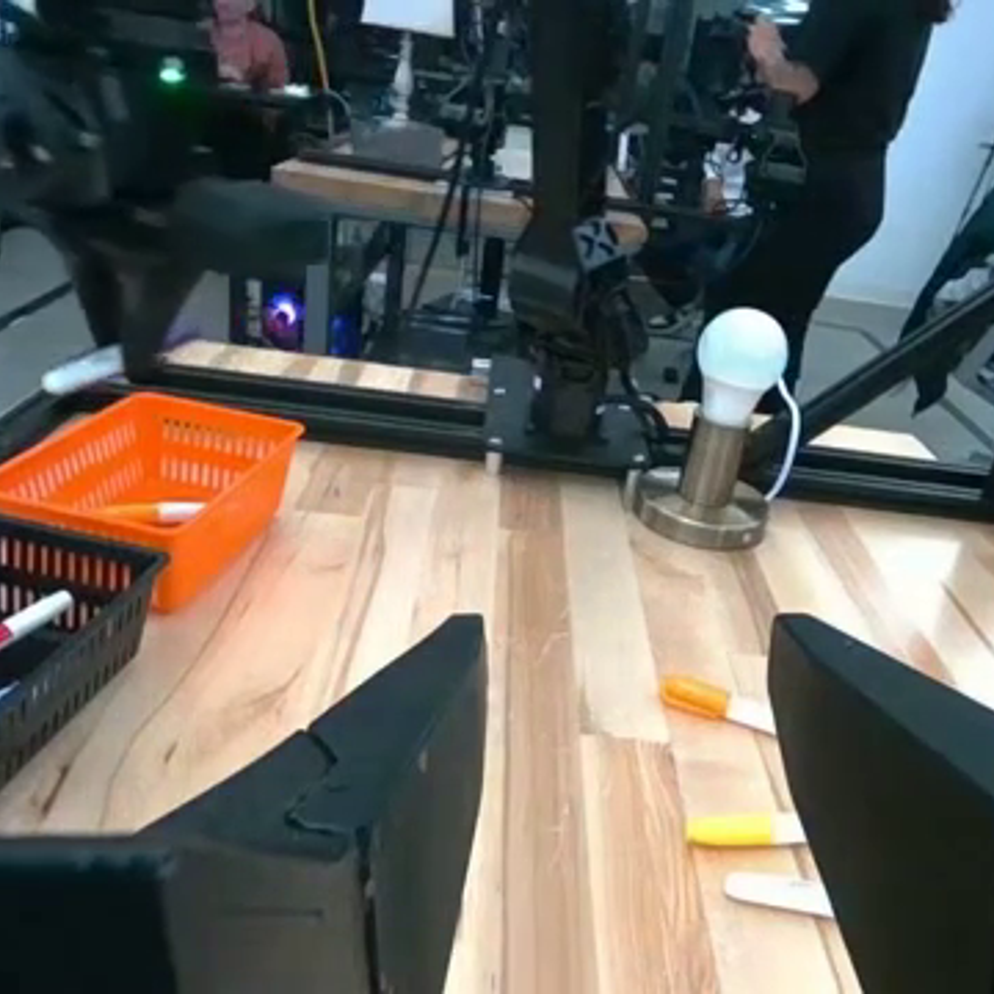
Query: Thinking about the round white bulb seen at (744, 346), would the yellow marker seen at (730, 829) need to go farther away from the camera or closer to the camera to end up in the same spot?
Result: farther
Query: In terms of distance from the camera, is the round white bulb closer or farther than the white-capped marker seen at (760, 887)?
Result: farther
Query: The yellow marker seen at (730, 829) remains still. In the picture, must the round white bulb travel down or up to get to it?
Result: down
